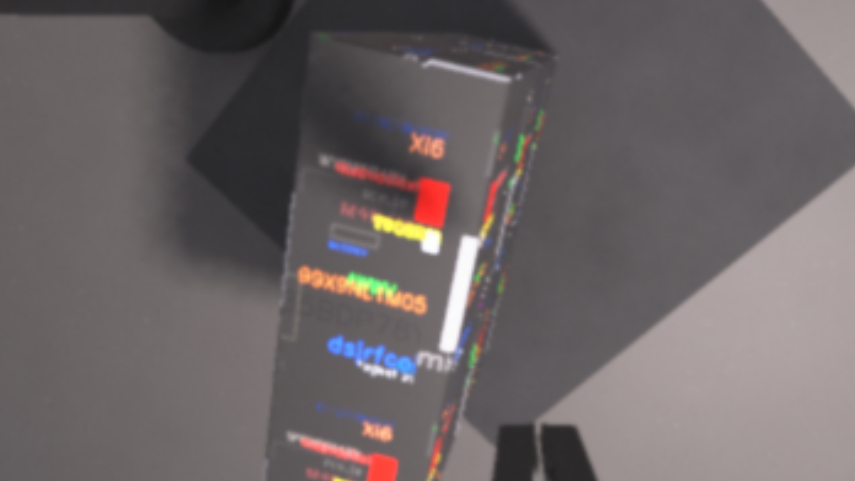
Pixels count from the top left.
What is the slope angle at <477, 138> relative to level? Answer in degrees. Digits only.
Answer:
0
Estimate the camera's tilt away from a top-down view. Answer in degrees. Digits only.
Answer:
21
